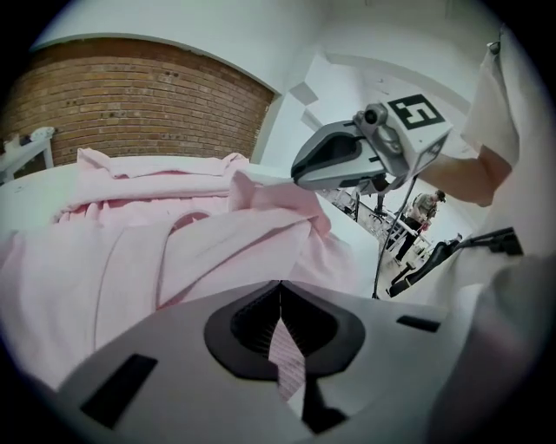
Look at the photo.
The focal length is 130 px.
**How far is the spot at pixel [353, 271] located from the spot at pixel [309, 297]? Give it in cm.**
19.0 centimetres

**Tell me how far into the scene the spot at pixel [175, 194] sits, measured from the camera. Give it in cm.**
18.9 centimetres

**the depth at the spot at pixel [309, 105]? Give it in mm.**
1526 millimetres

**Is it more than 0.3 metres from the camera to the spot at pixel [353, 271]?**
nope

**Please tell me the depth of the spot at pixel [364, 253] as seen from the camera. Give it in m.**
0.311 metres

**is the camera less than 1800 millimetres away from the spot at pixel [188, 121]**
yep

